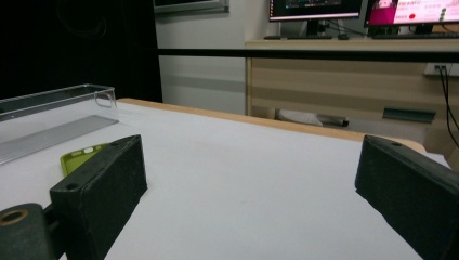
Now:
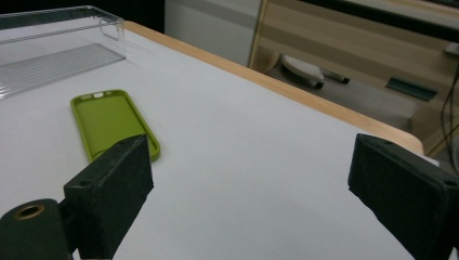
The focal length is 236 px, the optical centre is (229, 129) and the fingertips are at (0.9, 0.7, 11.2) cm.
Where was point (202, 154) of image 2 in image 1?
[190, 183]
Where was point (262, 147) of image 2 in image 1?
[253, 170]
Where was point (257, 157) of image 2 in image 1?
[248, 179]
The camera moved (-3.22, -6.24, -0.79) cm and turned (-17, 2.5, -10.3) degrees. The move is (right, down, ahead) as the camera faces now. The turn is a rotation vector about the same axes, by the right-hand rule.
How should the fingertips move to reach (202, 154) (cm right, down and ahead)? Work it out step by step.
Match in image 1: (190, 183)
Lens distortion: small
Corrected for the turn = (190, 183) rotated by (17, -2.5, 10.3) degrees = (177, 104)
Shift in y = 104 - 154 = -50 px
Pixels from centre = 104 - 129 = -25 px
Depth = (focal length · move down - pixels from centre · move ahead) / shift = (236 · (-6.24) - (-25) · (-0.79)) / (-50) = (-1472.64 - 19.75) / (-50) = -1492.39 / (-50) = 29.8 cm
Right of the camera = (x - centre x) · depth / focal length = (202 - 229) · 29.8 / 236 = -3.4 cm
Down from the camera = (y - centre y) · depth / focal length = (154 - 129) · 29.8 / 236 = 3.2 cm
From the fingertips = (right, down, depth) - fingertips = (-3.4, 3.2, 29.8) - (0.9, 0.7, 11.2) = (-4.3, 2.5, 18.6) cm
If I closed now, would that point be between the fingertips? no
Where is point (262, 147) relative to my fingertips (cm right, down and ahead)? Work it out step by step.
Match in image 1: (253, 170)
Lens distortion: small
Corrected for the turn = (253, 170) rotated by (17, -2.5, 10.3) degrees = (241, 102)
Shift in y = 102 - 147 = -45 px
Pixels from centre = 102 - 129 = -27 px
Depth = (focal length · move down - pixels from centre · move ahead) / shift = (236 · (-6.24) - (-27) · (-0.79)) / (-45) = (-1472.64 - 21.33) / (-45) = -1493.97 / (-45) = 33.2 cm
Right of the camera = (x - centre x) · depth / focal length = (262 - 229) · 33.2 / 236 = 4.6 cm
Down from the camera = (y - centre y) · depth / focal length = (147 - 129) · 33.2 / 236 = 2.5 cm
From the fingertips = (right, down, depth) - fingertips = (4.6, 2.5, 33.2) - (0.9, 0.7, 11.2) = (3.7, 1.8, 22.0) cm
If I closed now, would that point be between the fingertips? no
